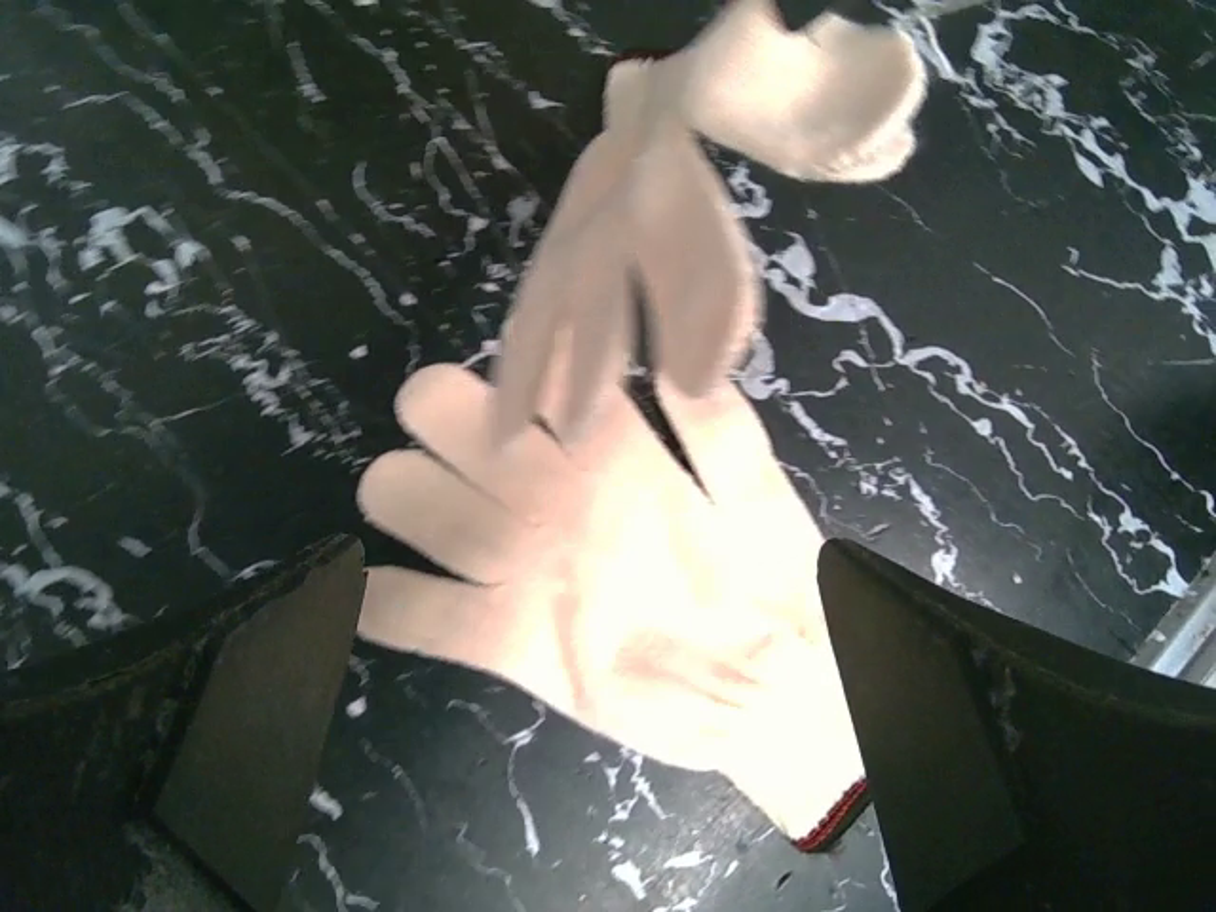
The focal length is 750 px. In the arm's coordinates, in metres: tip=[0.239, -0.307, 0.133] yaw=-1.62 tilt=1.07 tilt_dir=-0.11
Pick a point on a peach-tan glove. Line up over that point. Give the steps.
Peach-tan glove: pixel (643, 599)
Going straight down, the gripper lands at: (555, 578)
Error right in the picture ~ 0.030 m
Error up in the picture ~ -0.007 m
Picture right, in the arm's axes = (cos(yaw), sin(yaw)) = (cos(-1.62), sin(-1.62)) = (-0.049, -0.999)
Picture up, in the arm's axes = (-sin(yaw), cos(yaw)) = (0.999, -0.049)
Move = error right * picture right + error up * picture up = 0.030 * (-0.049, -0.999) + (-0.007) * (0.999, -0.049) = (-0.008, -0.030) m
Goal = tip + move = (0.239, -0.307) + (-0.008, -0.030) = (0.231, -0.337) m
Distance to move = sqrt((-0.008)**2 + (-0.030)**2) = 0.031 m
Lined up before moving (within 0.02 m)? 0.031 >= 0.02, so no
